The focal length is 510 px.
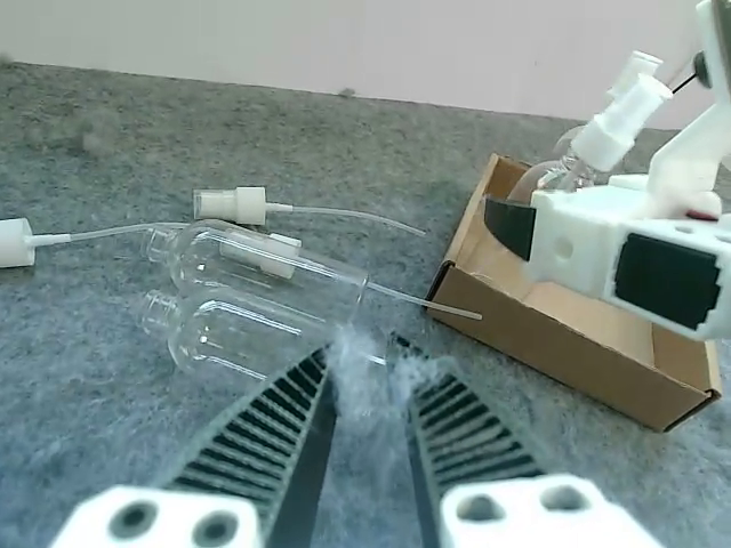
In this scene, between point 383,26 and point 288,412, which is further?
point 383,26

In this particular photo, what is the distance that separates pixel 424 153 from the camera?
0.443 m

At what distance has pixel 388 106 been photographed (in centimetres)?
49.0

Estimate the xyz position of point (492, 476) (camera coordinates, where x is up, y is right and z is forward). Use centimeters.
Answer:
(-3.4, 2.1, 8.7)

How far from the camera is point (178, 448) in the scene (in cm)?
20.9

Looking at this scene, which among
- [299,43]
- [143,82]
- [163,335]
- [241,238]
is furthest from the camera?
[299,43]

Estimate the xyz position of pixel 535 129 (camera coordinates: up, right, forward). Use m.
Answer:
(0.152, 0.180, 0.549)

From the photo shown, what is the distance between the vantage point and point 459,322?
293 millimetres

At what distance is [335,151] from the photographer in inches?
15.98

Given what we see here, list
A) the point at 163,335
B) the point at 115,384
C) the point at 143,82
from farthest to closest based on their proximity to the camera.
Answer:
the point at 143,82, the point at 163,335, the point at 115,384

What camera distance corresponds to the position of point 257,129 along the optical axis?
15.68 inches

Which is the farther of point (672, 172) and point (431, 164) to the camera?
point (431, 164)

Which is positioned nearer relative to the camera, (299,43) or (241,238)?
(241,238)

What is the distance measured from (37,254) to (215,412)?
12.5 centimetres

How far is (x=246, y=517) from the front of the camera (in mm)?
74

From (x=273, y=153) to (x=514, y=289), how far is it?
0.197m

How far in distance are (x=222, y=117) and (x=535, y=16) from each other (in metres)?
0.311

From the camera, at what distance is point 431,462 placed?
3.65 inches

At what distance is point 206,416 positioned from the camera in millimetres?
221

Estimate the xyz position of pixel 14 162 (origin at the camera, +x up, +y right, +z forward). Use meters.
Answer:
(0.064, -0.203, 0.299)

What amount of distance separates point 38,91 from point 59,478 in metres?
0.283

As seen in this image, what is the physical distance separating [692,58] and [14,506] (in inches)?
28.61
